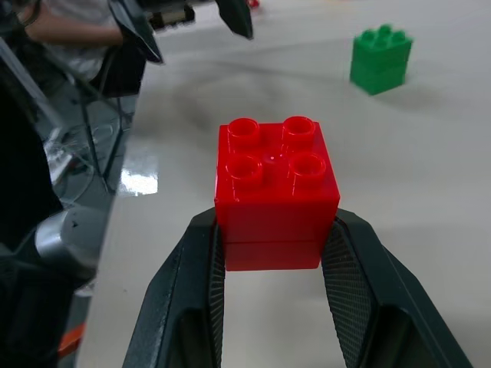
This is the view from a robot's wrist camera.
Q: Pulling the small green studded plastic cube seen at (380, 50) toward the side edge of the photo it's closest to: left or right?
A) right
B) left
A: A) right
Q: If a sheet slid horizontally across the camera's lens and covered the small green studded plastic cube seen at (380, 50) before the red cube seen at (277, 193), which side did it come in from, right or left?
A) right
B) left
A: A) right
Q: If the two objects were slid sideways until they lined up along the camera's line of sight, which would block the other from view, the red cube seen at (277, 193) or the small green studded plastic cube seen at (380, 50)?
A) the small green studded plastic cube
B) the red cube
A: B) the red cube
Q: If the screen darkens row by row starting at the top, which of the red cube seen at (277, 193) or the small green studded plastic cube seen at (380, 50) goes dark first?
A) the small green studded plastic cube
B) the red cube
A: A) the small green studded plastic cube
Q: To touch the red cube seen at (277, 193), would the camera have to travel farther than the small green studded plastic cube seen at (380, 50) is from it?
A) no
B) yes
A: A) no
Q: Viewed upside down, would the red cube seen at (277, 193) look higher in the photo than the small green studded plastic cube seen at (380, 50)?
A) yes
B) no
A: A) yes
